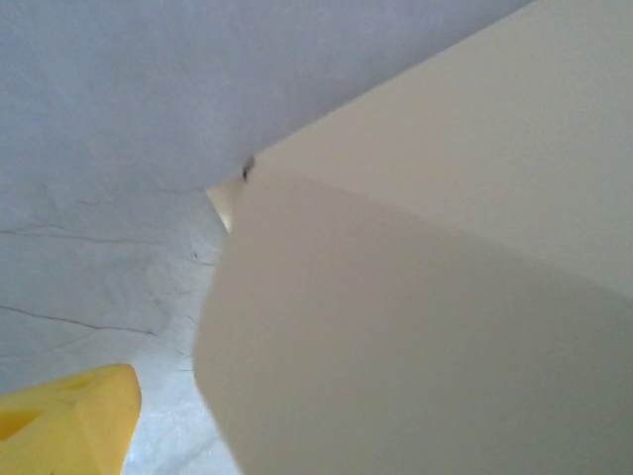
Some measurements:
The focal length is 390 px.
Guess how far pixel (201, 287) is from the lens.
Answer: 11.8cm
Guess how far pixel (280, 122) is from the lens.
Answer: 12.4cm
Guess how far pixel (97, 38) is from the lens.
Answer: 10.2cm
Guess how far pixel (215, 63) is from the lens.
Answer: 11.5cm
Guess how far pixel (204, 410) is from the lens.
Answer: 12.1cm
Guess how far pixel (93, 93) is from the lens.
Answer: 10.3cm
